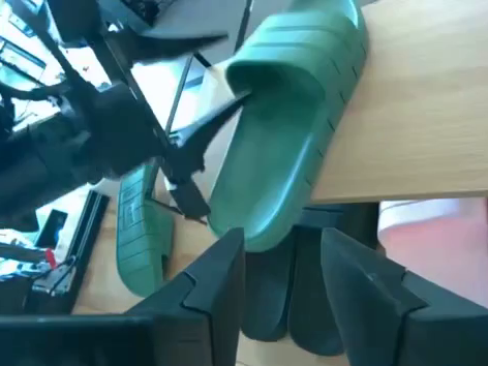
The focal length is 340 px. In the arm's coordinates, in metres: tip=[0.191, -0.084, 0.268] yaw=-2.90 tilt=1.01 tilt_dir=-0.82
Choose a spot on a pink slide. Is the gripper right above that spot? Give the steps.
Pink slide: pixel (433, 231)
Going straight down, the gripper lands at: (413, 298)
Error right in the image ≈ 0.003 m
Error up in the image ≈ 0.074 m
Image right, in the arm's axes = (cos(yaw), sin(yaw)) = (cos(-2.90), sin(-2.90)) = (-0.971, -0.239)
Image up, in the arm's axes = (-sin(yaw), cos(yaw)) = (0.239, -0.971)
Move = error right * image right + error up * image up = 0.003 * (-0.971, -0.239) + 0.074 * (0.239, -0.971) = (0.015, -0.073) m
Goal = tip + move = (0.191, -0.084) + (0.015, -0.073) = (0.206, -0.157) m
Length of the move = sqrt(0.015^2 + (-0.073)^2) = 0.075 m
Lined up (within 0.02 m)? 0.075 >= 0.02, so no
